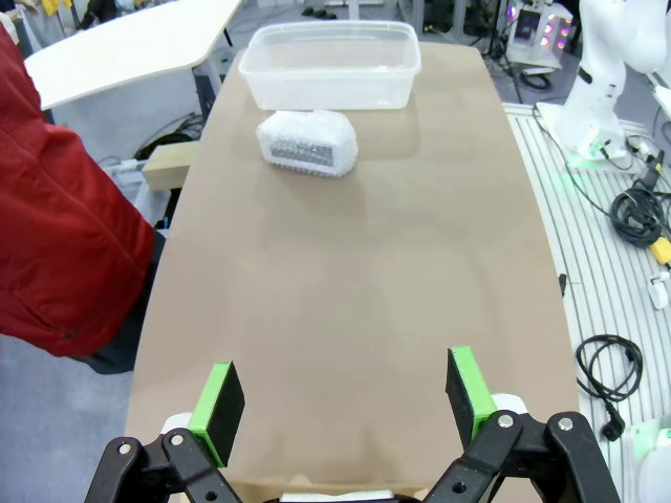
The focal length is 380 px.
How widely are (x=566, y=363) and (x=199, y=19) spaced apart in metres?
1.302

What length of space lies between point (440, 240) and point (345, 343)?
0.204 metres

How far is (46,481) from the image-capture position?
1.141 meters

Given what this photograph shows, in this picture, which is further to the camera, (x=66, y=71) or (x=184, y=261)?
(x=66, y=71)

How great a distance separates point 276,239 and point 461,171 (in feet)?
1.060

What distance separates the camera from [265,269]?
528mm

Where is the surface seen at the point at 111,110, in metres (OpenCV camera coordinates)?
(-1.604, -1.042, 2.227)

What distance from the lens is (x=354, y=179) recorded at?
60.2 centimetres

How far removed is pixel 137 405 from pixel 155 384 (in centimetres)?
4.0

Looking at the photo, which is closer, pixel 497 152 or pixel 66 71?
pixel 497 152

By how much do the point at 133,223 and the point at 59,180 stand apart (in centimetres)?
20.1

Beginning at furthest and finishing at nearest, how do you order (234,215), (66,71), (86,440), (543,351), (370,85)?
(86,440)
(66,71)
(370,85)
(234,215)
(543,351)

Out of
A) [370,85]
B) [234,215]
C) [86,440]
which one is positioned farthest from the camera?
[86,440]

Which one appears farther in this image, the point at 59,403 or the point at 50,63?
the point at 59,403

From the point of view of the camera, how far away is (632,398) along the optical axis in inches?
20.10

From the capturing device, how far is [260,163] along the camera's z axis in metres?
0.631

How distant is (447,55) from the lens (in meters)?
0.789

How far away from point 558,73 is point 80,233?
2928 millimetres

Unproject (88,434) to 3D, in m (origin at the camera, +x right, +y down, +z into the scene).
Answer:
(-1.081, 0.764, 1.273)

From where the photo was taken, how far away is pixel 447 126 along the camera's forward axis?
0.659 meters

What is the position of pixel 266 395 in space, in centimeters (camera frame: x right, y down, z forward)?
(-8.8, 16.9, 44.2)

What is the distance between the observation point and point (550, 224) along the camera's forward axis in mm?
697

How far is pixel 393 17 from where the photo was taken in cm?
259.9
